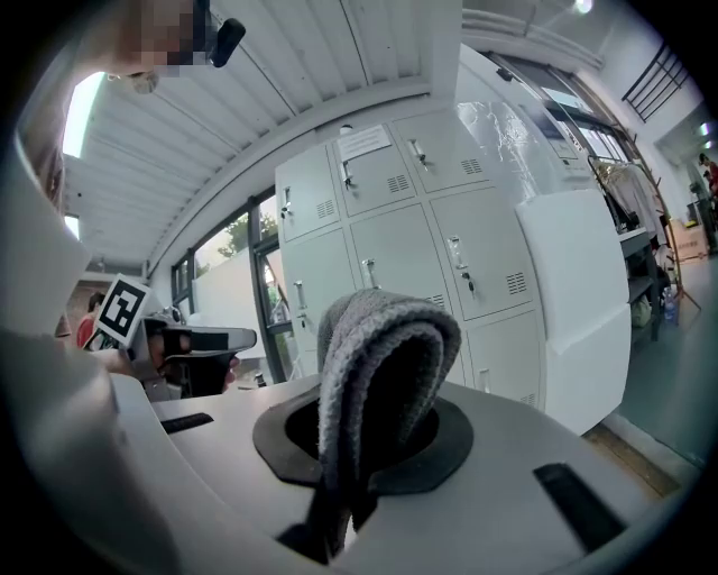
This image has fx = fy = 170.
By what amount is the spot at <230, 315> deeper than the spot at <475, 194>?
129.9cm
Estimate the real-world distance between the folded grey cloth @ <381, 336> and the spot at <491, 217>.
63.8cm
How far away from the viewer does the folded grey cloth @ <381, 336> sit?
4.4cm
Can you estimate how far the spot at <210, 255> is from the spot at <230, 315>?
109.6cm
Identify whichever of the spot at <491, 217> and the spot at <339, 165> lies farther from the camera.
the spot at <339, 165>
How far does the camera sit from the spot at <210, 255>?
203.0cm
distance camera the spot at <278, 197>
69.2cm
